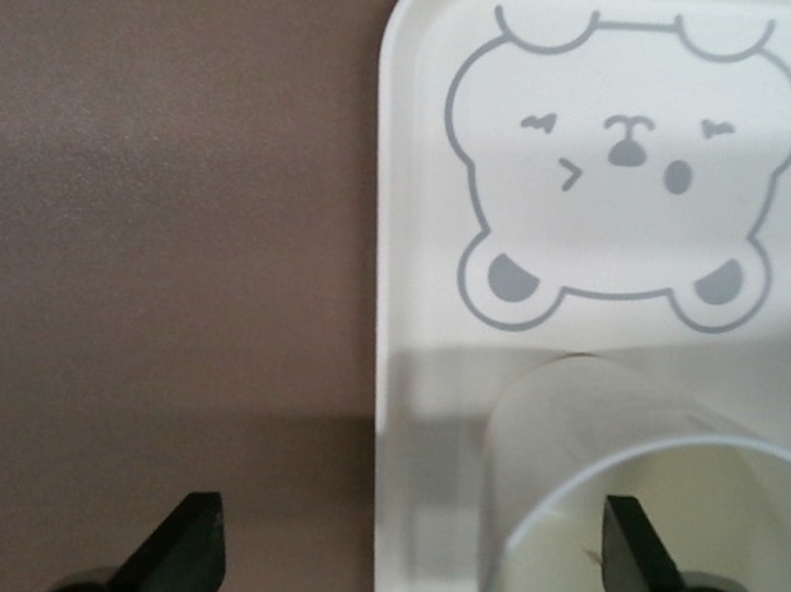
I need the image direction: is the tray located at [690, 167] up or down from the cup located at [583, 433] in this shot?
Up.
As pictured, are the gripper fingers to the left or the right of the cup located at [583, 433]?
Left.
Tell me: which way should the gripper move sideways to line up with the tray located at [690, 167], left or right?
Right.
